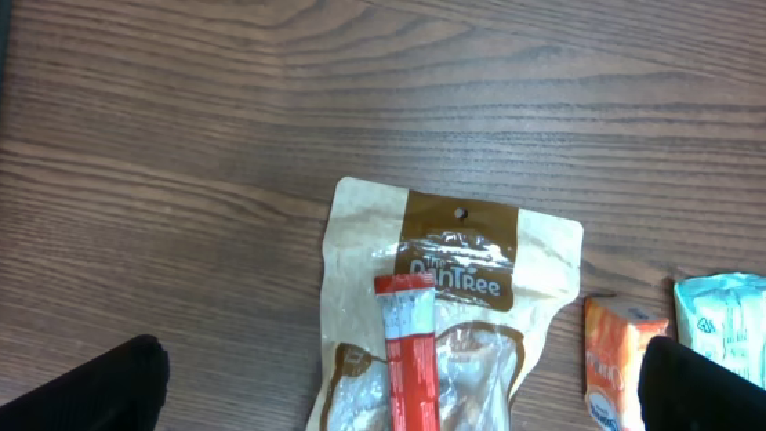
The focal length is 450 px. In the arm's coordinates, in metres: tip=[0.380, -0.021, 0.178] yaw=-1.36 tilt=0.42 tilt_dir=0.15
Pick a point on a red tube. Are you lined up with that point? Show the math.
Red tube: pixel (403, 290)
Spot straight below the gripper: (389, 251)
Error right in the image ≈ 0.008 m
Error up in the image ≈ -0.020 m
Image right, in the arm's axes = (cos(yaw), sin(yaw)) = (cos(-1.36), sin(-1.36)) = (0.209, -0.978)
Image up, in the arm's axes = (-sin(yaw), cos(yaw)) = (0.978, 0.209)
Move = error right * image right + error up * image up = 0.008 * (0.209, -0.978) + (-0.020) * (0.978, 0.209) = (-0.018, -0.012) m
Target = tip + move = (0.380, -0.021) + (-0.018, -0.012) = (0.362, -0.033) m
Distance to move = sqrt((-0.018)^2 + (-0.012)^2) = 0.022 m
Lined up (within 0.02 m)? 0.022 >= 0.02, so no
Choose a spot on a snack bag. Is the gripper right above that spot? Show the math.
Snack bag: pixel (498, 252)
Spot straight below the gripper: (389, 251)
Error right in the image ≈ 0.065 m
Error up in the image ≈ -0.001 m
Image right, in the arm's axes = (cos(yaw), sin(yaw)) = (cos(-1.36), sin(-1.36)) = (0.209, -0.978)
Image up, in the arm's axes = (-sin(yaw), cos(yaw)) = (0.978, 0.209)
Move = error right * image right + error up * image up = 0.065 * (0.209, -0.978) + (-0.001) * (0.978, 0.209) = (0.013, -0.064) m
Target = tip + move = (0.380, -0.021) + (0.013, -0.064) = (0.393, -0.085) m
Distance to move = sqrt(0.013^2 + (-0.064)^2) = 0.065 m
Lined up (within 0.02 m)? 0.065 >= 0.02, so no
